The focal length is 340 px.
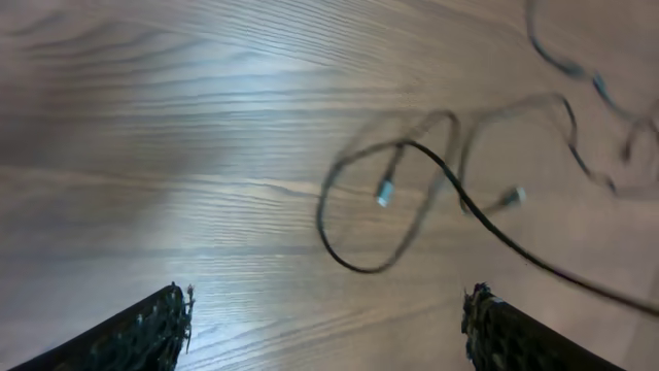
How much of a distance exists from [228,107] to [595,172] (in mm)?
610

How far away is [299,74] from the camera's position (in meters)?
0.327

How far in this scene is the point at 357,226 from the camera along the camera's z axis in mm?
398

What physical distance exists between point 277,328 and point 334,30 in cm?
33.1

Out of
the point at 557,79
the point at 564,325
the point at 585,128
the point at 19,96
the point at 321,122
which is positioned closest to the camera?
the point at 19,96

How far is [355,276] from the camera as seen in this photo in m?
0.415

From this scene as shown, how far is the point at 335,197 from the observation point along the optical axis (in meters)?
0.376

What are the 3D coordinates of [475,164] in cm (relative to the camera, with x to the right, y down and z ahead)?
(19.5, -2.9, 45.0)

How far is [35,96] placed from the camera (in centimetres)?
25.1

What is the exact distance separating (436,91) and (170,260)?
34.3 centimetres

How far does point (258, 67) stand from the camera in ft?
1.018

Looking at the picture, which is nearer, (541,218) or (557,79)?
(557,79)

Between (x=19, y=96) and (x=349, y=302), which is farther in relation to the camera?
(x=349, y=302)

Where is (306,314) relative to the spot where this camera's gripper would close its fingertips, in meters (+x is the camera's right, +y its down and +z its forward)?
(-0.028, 0.120, 0.304)

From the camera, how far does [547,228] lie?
0.550m

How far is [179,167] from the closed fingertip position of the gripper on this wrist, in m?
0.255

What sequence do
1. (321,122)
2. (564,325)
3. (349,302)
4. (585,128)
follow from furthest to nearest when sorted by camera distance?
1. (564,325)
2. (585,128)
3. (349,302)
4. (321,122)

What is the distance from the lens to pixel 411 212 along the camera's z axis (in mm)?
426

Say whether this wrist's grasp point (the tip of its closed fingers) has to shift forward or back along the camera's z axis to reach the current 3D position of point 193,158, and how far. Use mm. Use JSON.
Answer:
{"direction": "forward", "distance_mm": 211}

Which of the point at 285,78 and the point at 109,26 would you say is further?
the point at 285,78

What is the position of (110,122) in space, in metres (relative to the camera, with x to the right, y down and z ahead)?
(-0.182, -0.053, 0.274)

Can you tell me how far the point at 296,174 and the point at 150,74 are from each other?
6.21 inches

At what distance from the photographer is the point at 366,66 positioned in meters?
0.353

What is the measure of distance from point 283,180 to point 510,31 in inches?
13.48

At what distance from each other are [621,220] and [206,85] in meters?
0.772

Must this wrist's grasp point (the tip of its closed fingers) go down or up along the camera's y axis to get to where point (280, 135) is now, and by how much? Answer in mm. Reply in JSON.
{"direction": "up", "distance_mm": 84}

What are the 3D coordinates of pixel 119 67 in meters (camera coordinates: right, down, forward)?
(-0.170, -0.096, 0.268)
